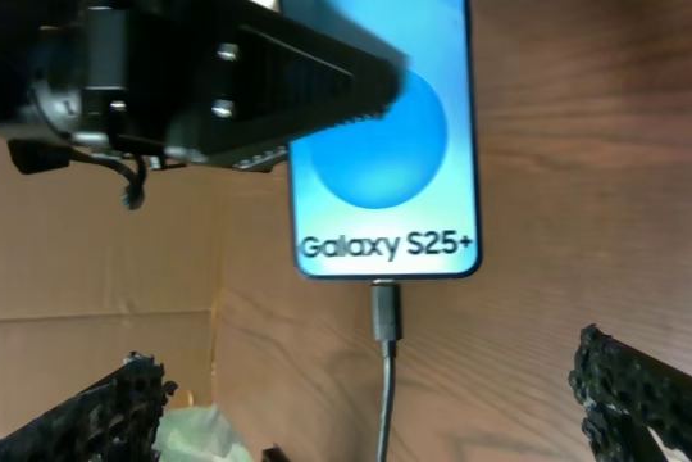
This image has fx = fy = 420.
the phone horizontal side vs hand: right
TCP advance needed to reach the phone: 8.2 centimetres
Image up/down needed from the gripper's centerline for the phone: up
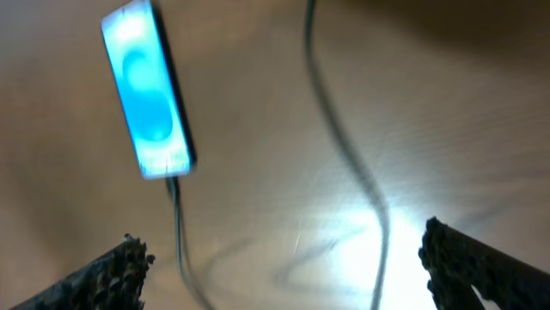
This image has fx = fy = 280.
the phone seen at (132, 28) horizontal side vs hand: left
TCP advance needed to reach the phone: 22.0 centimetres
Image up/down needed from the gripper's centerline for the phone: up
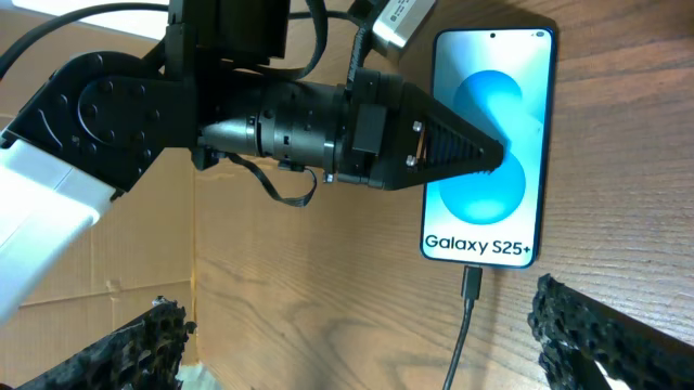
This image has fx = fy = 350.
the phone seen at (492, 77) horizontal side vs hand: right
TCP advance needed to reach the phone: 18.3 centimetres
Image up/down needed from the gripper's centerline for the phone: up
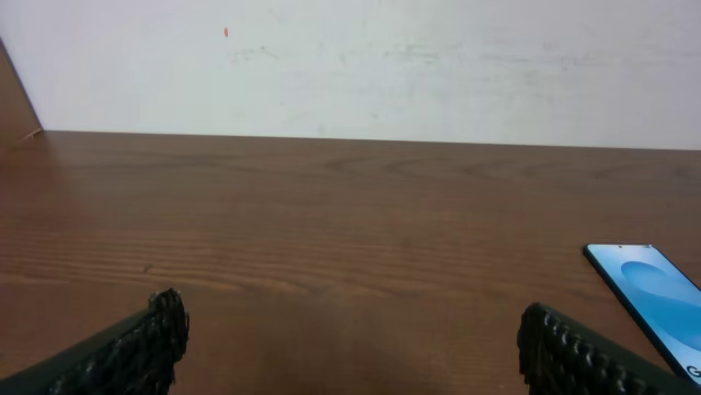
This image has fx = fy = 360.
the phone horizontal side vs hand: right
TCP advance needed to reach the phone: 17.4 centimetres
